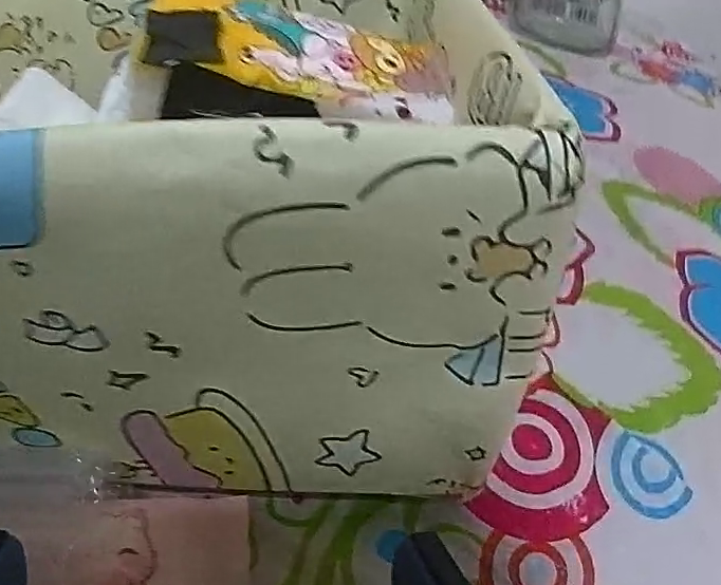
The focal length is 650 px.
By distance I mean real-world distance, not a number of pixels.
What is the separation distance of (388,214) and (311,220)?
11 millimetres

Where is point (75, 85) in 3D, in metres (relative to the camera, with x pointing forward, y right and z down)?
(0.218, -0.101, -0.081)

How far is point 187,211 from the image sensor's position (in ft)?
0.300

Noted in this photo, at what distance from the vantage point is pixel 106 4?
20.2cm

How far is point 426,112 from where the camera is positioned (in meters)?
0.140

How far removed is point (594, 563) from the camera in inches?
5.68

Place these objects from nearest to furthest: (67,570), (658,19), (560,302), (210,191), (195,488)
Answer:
(210,191) < (67,570) < (195,488) < (560,302) < (658,19)

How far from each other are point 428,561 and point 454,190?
0.057 metres

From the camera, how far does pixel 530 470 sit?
16.3cm

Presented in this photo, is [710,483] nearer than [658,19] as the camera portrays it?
Yes

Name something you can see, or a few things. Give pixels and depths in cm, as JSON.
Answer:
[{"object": "pale green cartoon-print fabric box", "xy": [171, 307], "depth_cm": 10.4}]

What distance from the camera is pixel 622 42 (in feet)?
1.481

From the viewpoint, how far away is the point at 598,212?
25.9 cm

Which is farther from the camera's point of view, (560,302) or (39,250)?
(560,302)

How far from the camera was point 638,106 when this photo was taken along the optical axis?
356mm

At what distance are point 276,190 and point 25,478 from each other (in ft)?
0.317

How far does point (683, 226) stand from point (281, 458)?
0.704 ft

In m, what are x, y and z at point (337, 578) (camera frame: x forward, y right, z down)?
(0.137, -0.003, 0.064)
